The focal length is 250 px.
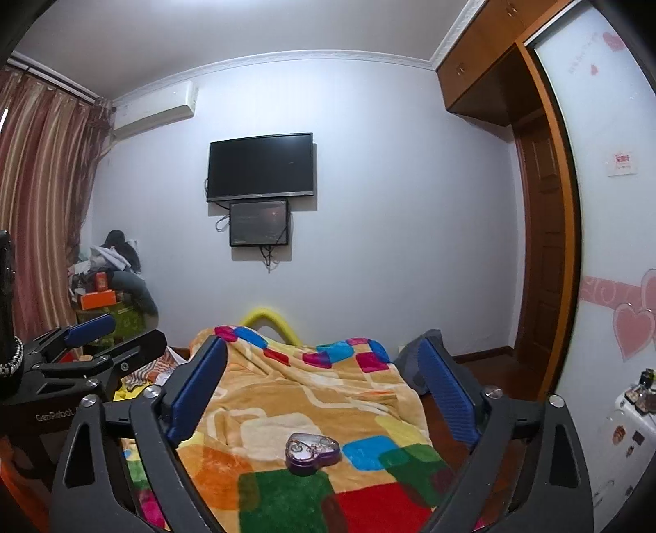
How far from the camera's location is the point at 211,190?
1.534m

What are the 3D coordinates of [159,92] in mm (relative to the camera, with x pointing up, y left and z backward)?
(1468, 1313, -1359)

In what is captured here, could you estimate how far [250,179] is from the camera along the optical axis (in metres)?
1.530

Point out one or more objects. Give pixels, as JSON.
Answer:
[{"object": "white appliance", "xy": [627, 431]}]

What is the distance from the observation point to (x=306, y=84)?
60.00 inches

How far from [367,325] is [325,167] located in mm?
1120

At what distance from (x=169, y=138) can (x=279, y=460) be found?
216.3cm

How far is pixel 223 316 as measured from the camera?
171.1cm

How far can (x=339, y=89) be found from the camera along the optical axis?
1530mm

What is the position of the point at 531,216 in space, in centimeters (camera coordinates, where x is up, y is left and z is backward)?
(43.6, -168.5, -145.5)

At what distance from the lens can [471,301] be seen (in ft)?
5.622

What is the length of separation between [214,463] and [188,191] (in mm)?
1771

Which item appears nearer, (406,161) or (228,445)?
(228,445)

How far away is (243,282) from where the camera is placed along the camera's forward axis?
168.6 cm

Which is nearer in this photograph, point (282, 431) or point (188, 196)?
point (282, 431)

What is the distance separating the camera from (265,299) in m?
1.699

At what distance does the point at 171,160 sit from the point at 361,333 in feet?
6.383

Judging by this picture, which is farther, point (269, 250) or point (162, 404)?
point (269, 250)
